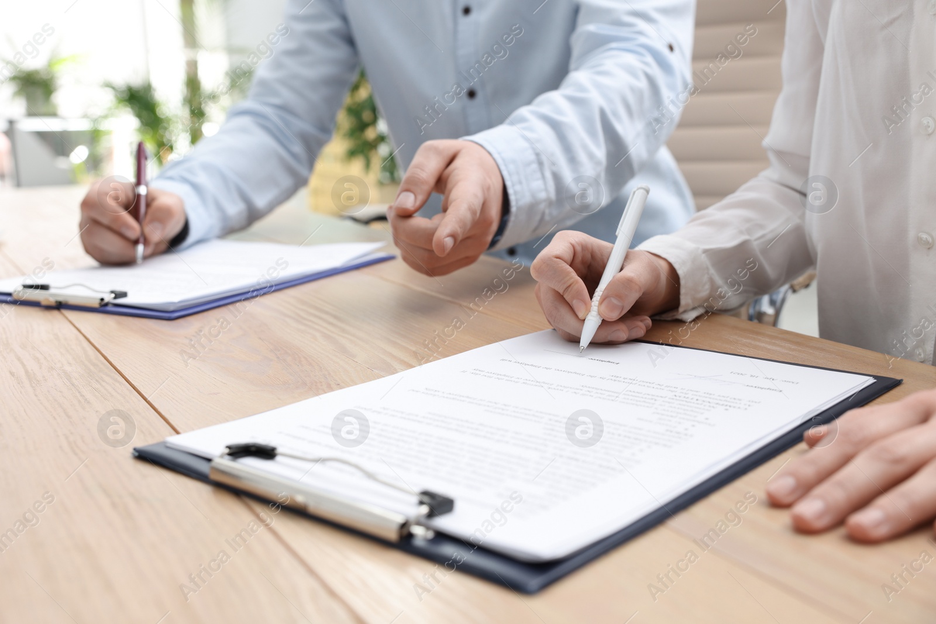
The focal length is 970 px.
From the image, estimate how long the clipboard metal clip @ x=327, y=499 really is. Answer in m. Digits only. 0.108
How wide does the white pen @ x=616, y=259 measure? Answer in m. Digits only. 0.011
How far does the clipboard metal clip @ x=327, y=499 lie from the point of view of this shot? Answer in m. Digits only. 0.452
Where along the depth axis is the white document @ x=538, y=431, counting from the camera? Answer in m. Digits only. 0.511
